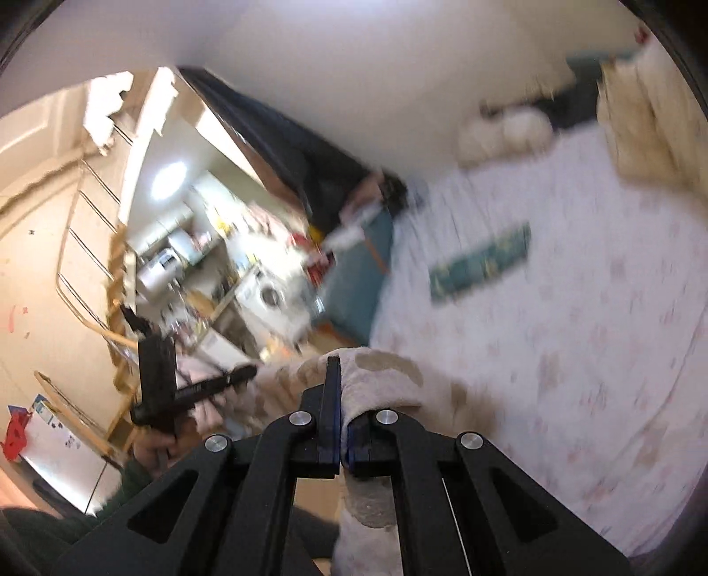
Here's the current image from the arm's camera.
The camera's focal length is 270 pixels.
(1) Tell me the distance from the camera to the point at (337, 209).
Solution: ~126cm
(2) Am I right that the point at (278, 174) is closer to the camera than the point at (502, 310), or not? Answer yes or no.
Solution: No
(3) Looking at this photo, what's the depth of the point at (207, 278)?
Solution: ~296cm
